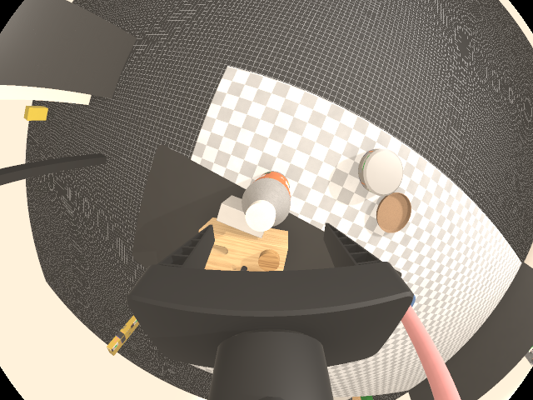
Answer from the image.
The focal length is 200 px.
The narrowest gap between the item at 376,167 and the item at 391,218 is 0.8 cm.
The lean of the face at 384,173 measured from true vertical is 90 deg.
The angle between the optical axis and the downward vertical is 15 deg.
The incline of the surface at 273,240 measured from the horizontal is 90 deg.
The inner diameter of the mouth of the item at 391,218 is 8.2 cm.
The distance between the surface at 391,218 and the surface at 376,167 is 12.6 cm.
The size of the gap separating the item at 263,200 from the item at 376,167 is 13.1 cm.
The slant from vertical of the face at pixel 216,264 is 90 deg.
